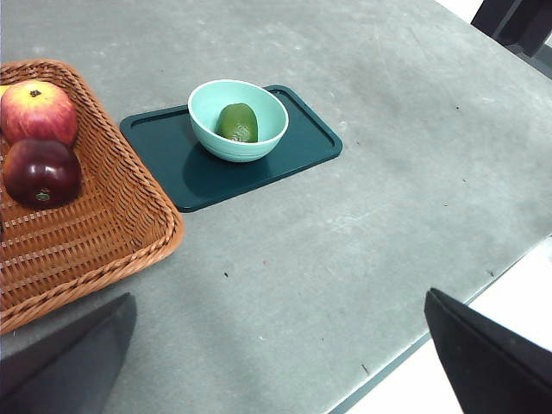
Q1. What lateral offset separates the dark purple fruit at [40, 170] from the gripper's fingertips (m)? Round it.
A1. 0.21m left

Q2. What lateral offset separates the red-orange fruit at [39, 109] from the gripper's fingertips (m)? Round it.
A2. 0.23m left

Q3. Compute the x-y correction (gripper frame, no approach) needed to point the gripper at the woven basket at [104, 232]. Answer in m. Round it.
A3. 0.17m left / 0.09m down

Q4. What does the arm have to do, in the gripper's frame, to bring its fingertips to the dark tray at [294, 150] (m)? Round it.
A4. 0.02m right / 0.04m down / 0.42m forward

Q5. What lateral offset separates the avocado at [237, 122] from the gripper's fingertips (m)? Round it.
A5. 0.05m left

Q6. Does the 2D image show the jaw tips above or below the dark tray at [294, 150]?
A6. below

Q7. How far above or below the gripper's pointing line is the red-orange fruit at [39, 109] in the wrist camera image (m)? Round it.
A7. 0.03m up

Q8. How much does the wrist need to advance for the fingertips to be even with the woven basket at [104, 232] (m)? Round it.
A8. 0.24m

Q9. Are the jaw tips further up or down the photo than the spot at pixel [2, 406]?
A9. up

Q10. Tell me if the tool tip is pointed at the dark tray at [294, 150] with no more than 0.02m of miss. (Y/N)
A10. N

